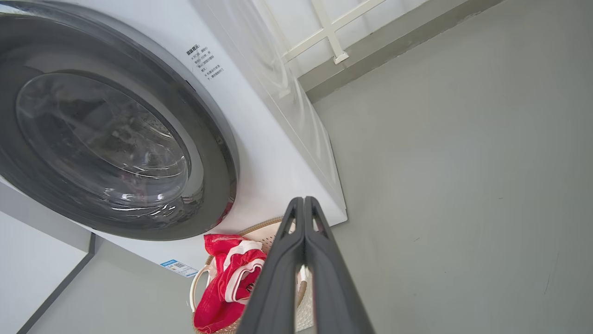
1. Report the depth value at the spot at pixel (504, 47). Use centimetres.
75.7 cm
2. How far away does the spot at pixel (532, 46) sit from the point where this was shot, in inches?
27.1 in
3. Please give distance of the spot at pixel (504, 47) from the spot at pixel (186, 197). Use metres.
1.138 m
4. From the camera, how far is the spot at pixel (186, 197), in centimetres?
50.1 cm
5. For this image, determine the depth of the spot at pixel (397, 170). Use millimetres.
675 mm
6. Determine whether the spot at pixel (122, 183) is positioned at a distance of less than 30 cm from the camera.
no
